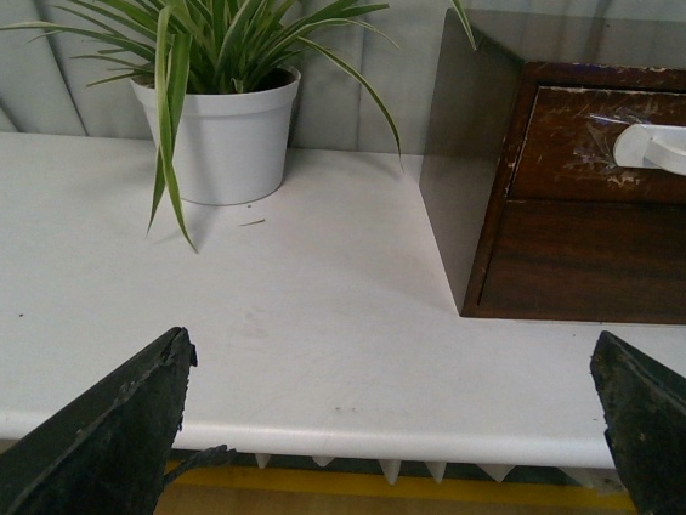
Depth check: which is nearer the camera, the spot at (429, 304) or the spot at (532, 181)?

spot at (532, 181)

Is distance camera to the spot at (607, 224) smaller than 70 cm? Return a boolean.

True

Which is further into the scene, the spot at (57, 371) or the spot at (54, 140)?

spot at (54, 140)

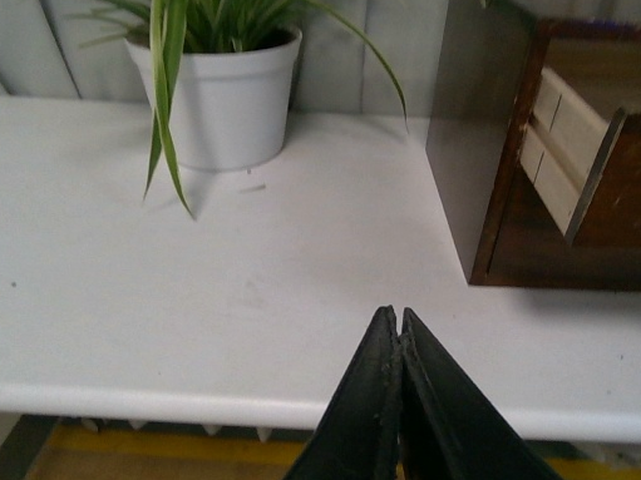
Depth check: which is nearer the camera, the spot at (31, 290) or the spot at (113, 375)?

spot at (113, 375)

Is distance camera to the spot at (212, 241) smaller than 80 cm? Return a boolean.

True

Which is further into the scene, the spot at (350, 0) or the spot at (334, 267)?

spot at (350, 0)

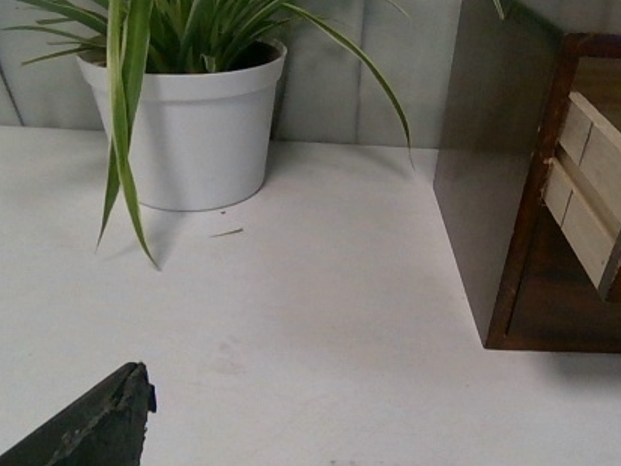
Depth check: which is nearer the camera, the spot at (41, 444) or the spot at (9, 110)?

spot at (41, 444)

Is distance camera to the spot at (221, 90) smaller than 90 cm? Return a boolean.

True

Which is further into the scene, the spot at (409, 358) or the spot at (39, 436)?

spot at (409, 358)

